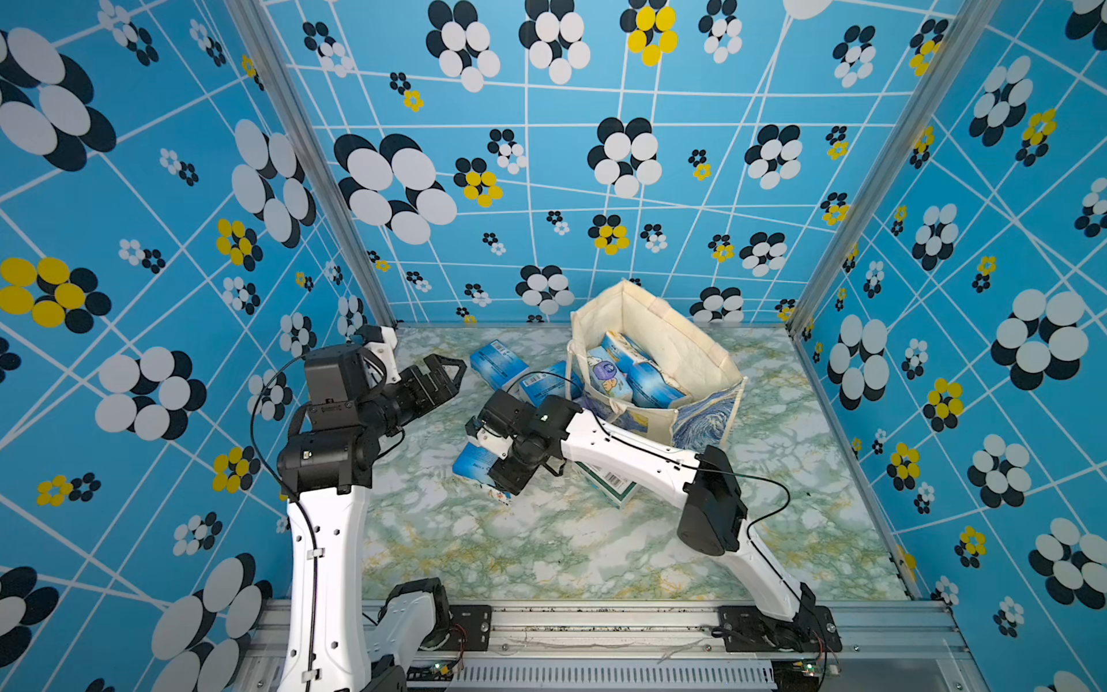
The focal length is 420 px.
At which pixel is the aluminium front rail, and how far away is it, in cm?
(528, 631), 76.4 cm
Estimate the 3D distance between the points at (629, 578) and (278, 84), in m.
1.114
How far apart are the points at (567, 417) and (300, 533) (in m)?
0.332
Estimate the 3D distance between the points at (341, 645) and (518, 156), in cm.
87.7
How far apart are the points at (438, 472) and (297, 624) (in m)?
0.574
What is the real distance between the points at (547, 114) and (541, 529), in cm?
83.3
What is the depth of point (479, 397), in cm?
107.2
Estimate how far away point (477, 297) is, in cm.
120.4
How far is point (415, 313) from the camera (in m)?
1.244
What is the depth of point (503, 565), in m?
0.825
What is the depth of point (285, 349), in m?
0.829
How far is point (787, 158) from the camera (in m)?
0.903
